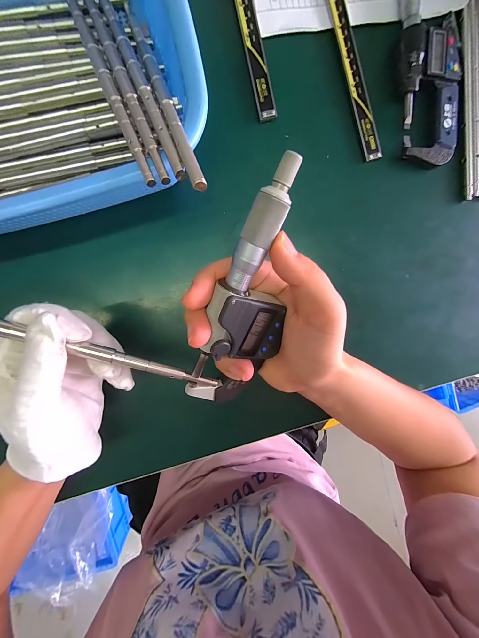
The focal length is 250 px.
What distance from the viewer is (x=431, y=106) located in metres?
0.239

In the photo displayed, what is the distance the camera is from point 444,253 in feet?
0.843

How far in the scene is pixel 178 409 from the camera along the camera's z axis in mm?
276

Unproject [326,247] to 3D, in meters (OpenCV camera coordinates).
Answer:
(0.086, -0.071, 0.249)

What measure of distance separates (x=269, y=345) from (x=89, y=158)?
0.665ft

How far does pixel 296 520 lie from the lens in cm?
21.3

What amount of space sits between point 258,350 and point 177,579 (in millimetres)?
197

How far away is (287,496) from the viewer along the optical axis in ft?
0.788

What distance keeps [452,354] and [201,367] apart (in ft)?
0.880

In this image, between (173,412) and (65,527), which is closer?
(173,412)

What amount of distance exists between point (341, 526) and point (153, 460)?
182 millimetres

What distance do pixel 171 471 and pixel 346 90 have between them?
18.57 inches

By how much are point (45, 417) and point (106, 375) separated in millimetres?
38

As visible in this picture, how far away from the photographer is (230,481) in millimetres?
315

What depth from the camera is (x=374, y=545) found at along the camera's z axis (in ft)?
0.649

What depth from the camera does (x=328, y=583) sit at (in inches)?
6.71

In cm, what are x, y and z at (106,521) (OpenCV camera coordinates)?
(-33.6, 51.3, 63.5)

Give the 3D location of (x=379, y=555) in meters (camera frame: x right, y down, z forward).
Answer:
(0.104, 0.177, 0.188)

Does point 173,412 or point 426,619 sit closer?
point 426,619

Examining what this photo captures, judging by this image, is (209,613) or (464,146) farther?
(464,146)

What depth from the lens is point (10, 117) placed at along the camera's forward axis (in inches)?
7.65

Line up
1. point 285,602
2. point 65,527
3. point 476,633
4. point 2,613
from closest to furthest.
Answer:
1. point 476,633
2. point 285,602
3. point 2,613
4. point 65,527

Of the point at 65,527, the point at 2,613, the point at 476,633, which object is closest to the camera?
the point at 476,633
